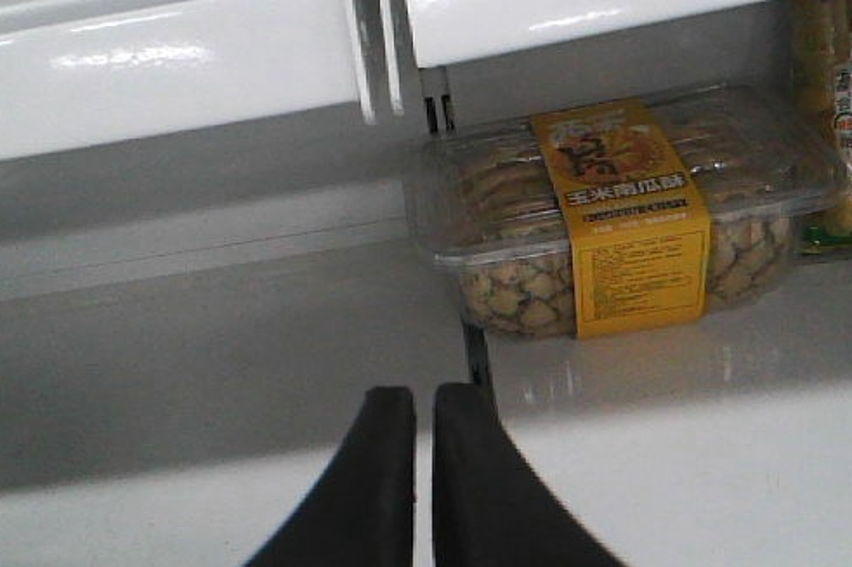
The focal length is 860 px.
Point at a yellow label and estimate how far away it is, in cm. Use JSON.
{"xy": [632, 203], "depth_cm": 46.3}
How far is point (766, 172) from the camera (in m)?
0.474
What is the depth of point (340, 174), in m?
0.617
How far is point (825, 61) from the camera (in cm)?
50.8
